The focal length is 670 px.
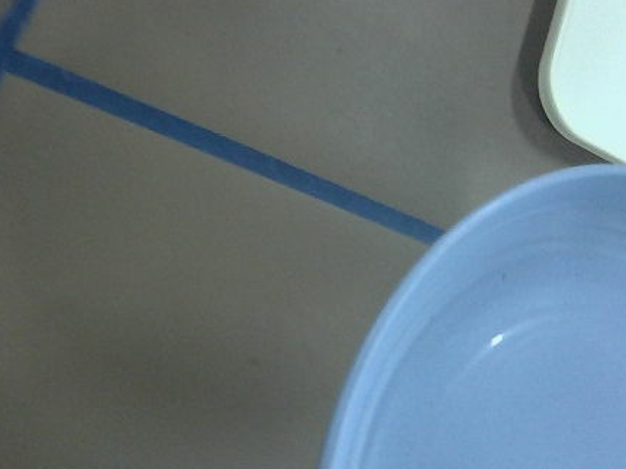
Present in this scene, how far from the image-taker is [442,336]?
0.625 feet

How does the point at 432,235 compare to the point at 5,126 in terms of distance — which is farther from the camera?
the point at 432,235

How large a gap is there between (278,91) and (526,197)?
0.457ft

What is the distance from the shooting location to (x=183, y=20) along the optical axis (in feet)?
0.92

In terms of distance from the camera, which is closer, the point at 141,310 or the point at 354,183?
the point at 141,310

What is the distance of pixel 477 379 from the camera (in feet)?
0.64

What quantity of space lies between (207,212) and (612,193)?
15.4 centimetres

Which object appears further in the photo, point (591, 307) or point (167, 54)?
point (167, 54)

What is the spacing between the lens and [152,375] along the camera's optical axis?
0.894 ft

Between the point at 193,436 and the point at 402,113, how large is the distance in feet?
0.57

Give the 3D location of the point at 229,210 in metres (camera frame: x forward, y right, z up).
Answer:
(0.287, -0.036, 0.010)

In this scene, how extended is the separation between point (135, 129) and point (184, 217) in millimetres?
42

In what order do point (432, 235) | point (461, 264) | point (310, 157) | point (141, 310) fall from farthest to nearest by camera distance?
point (432, 235)
point (310, 157)
point (141, 310)
point (461, 264)

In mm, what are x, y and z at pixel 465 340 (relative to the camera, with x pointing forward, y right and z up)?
(195, 43, -30)

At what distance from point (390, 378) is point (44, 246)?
0.15m

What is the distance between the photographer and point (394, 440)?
18.3 cm

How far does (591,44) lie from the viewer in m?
0.37

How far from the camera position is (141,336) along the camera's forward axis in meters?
0.27

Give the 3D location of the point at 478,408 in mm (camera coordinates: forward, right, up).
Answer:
(195, 46, -49)

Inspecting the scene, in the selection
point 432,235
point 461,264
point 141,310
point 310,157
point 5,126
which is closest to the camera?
point 461,264

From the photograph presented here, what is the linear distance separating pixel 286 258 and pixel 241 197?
0.03 m

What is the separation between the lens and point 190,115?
281 mm

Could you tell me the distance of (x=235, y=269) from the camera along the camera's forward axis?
0.29 meters
